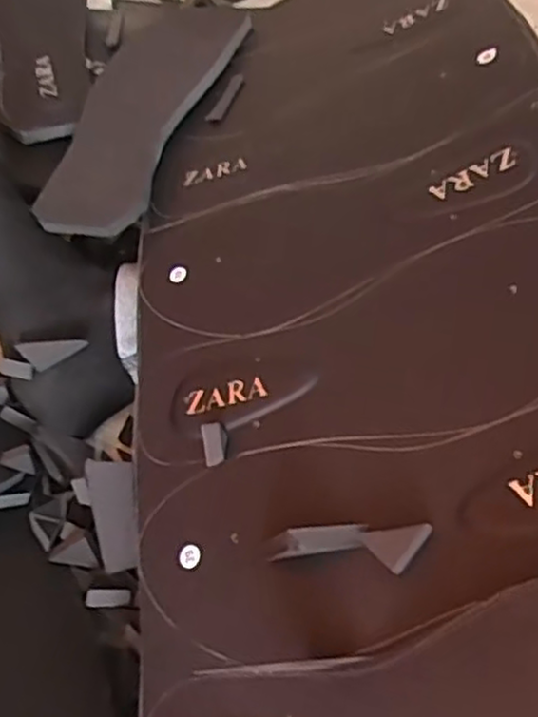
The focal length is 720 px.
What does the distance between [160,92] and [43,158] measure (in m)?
0.10

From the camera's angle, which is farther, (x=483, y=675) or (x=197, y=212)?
(x=197, y=212)

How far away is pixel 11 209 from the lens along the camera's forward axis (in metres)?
0.47

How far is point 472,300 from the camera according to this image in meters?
0.34

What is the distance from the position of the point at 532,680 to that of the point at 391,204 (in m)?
0.24

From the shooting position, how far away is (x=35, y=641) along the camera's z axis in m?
0.36

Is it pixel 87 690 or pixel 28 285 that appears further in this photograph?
pixel 28 285

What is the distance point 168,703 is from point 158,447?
12.2cm

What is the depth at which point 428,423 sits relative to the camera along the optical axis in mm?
323

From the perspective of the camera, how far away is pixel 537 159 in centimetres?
36.4

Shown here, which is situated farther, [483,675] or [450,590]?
[450,590]

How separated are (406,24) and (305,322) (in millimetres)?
250

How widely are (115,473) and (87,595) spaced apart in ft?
0.22

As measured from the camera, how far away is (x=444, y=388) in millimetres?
326

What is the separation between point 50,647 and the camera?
0.36 metres

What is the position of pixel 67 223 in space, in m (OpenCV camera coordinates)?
(-0.131, -0.088, 0.468)

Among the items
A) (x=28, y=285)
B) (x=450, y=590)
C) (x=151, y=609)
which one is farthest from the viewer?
(x=28, y=285)

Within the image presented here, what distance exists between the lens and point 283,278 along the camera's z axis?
402 millimetres

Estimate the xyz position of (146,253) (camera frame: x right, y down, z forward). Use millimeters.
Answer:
(-77, -66, 452)

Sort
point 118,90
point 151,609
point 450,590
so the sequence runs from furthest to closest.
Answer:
point 118,90 > point 151,609 > point 450,590

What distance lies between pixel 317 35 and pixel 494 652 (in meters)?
0.45

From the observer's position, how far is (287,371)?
36.8 cm

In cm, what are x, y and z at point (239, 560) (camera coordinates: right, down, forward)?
(-1.4, 9.3, 33.3)
